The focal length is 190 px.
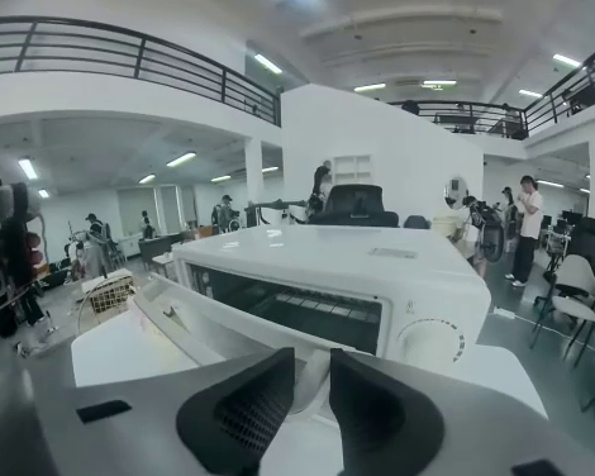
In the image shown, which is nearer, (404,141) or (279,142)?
(404,141)

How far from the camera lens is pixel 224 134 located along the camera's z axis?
308.3 centimetres

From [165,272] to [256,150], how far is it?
266.1 centimetres

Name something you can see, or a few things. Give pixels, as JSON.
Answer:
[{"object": "oven", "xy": [336, 263]}, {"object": "door", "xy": [196, 333]}]

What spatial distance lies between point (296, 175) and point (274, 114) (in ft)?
5.65

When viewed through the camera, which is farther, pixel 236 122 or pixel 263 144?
pixel 263 144

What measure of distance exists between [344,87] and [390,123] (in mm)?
4491

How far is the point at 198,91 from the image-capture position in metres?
2.55

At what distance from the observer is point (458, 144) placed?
2.53m

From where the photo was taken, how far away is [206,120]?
2.57 m

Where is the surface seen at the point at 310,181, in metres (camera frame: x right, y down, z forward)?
(0.261, -1.148, 3.814)

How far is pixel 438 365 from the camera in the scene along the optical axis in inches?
4.71

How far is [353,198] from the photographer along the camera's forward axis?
1.02m

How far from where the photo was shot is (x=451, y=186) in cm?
270.2

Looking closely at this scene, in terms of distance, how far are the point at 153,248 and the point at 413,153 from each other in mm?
5862

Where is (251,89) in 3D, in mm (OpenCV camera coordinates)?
(-1020, -3184, 3540)

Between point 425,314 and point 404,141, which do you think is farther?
point 404,141

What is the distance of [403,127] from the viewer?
9.513 feet
